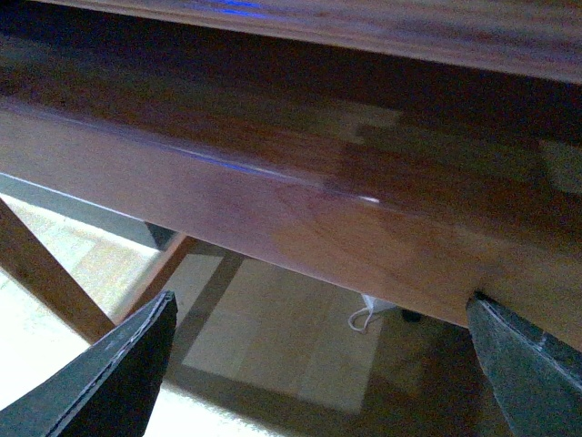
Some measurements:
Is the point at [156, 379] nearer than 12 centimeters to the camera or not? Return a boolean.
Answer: True
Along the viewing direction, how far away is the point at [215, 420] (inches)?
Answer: 28.1 inches
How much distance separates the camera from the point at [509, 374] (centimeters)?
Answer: 8.5 centimeters
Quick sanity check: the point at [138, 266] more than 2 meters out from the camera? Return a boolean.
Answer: False
